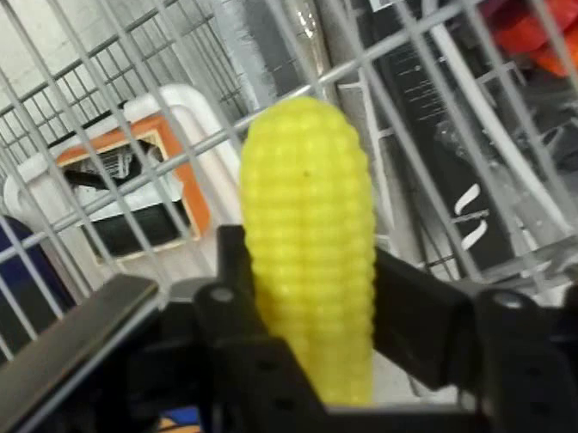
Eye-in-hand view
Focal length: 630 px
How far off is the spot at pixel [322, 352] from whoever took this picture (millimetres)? ~150 mm
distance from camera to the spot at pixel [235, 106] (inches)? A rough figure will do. ~33 in
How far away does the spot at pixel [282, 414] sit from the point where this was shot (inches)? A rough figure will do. ~4 in
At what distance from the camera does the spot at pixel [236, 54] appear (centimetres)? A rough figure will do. ~79 cm
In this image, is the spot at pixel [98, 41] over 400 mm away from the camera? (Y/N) Y
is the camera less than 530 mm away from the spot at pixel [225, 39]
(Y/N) N
